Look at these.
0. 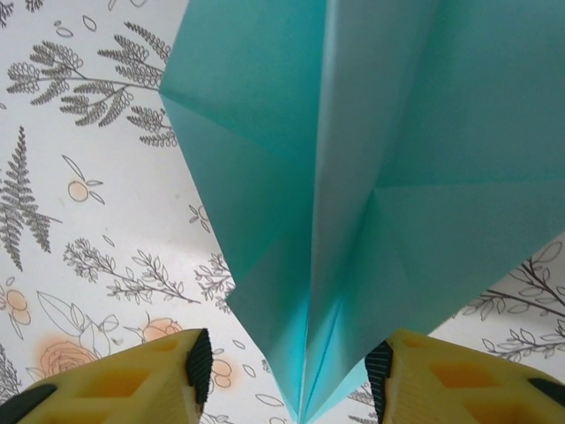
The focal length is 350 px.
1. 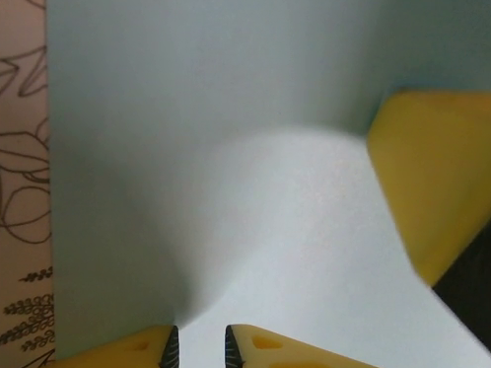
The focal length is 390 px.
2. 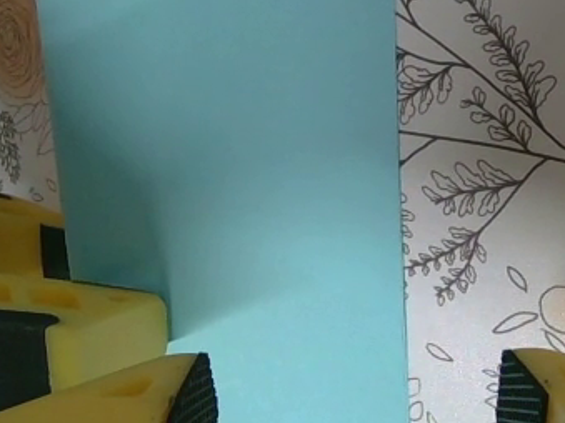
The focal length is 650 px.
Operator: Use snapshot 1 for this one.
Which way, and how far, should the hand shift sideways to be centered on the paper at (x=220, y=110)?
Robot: right 0.003 metres
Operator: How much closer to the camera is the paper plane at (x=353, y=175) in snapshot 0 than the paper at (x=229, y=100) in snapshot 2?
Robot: 0.052 metres
